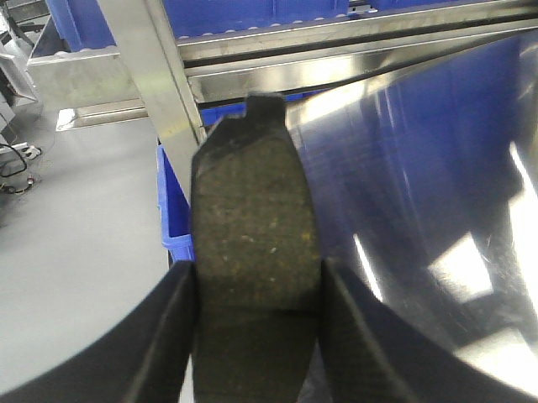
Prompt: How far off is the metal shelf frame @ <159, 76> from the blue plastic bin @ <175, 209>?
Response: 452 millimeters.

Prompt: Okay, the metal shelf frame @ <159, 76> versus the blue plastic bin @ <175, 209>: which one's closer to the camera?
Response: The metal shelf frame.

